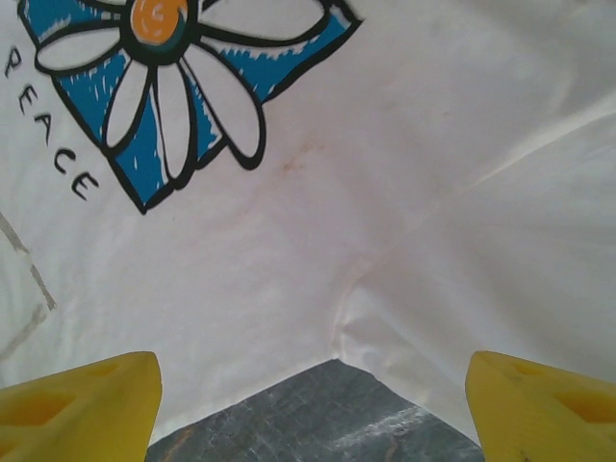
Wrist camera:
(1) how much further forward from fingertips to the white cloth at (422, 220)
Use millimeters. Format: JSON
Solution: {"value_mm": 113}
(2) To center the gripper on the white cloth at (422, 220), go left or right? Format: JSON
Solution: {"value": "right"}
